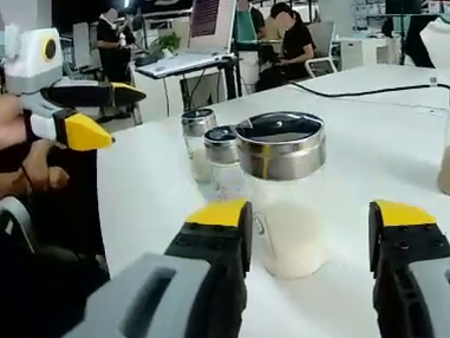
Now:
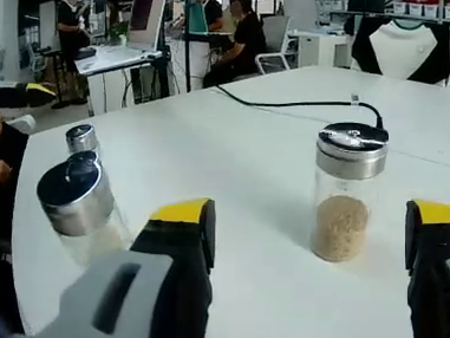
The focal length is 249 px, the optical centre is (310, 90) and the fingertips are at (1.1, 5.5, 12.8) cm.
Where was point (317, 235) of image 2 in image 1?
[444, 176]
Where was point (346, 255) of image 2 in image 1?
out of view
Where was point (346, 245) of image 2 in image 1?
out of view
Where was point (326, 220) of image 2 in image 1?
out of view
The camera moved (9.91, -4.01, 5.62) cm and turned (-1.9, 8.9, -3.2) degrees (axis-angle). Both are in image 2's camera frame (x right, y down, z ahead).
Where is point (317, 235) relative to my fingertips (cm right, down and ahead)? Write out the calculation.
Match in image 1: (444, 176)
Lens distortion: too large to triangulate
Estimated depth ≈ 19.6 cm
Right of the camera ≈ 0.6 cm
Down from the camera ≈ 13.0 cm
From the fingertips = (right, down, depth) − fingertips = (0.6, 13.0, 19.6) − (1.1, 5.5, 12.8) = (-0.5, 7.5, 6.8) cm
Between the fingers? no
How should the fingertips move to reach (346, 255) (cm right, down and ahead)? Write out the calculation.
Match in image 1: out of view, so can't triangulate
Estimated depth ≈ 18.8 cm
Right of the camera ≈ 3.3 cm
Down from the camera ≈ 15.0 cm
From the fingertips = (right, down, depth) − fingertips = (3.3, 15.0, 18.8) − (1.1, 5.5, 12.8) = (2.2, 9.5, 6.0) cm
Between the fingers? no
